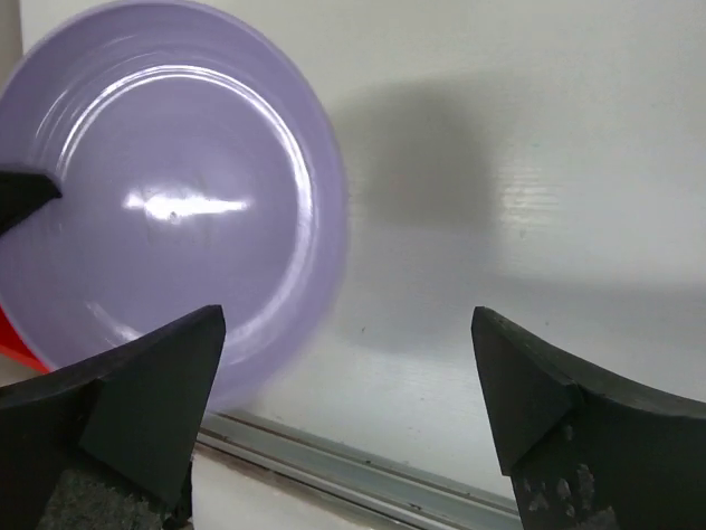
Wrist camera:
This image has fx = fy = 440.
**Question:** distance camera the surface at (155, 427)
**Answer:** I'd say 10.4 cm.

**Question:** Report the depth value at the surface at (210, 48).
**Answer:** That's 21.2 cm.

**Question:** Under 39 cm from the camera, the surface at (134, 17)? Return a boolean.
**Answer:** true

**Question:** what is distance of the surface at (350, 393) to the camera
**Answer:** Roughly 38.3 cm from the viewpoint.

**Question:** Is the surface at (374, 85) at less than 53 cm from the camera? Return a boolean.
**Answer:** true

